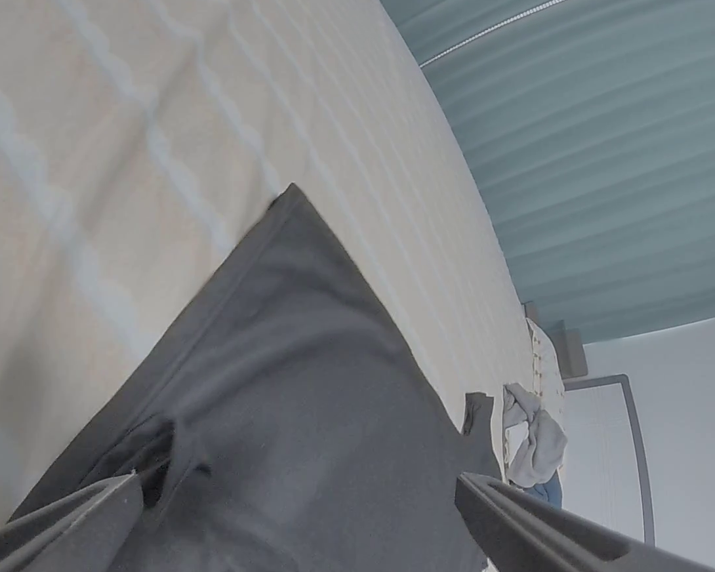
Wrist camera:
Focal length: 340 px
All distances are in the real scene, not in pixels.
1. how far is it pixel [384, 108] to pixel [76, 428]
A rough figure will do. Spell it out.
Fifty-nine centimetres
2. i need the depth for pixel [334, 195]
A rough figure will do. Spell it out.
Thirty-two centimetres
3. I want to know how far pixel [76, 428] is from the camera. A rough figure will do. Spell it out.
Ten centimetres
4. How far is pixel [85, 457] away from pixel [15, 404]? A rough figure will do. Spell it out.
Three centimetres
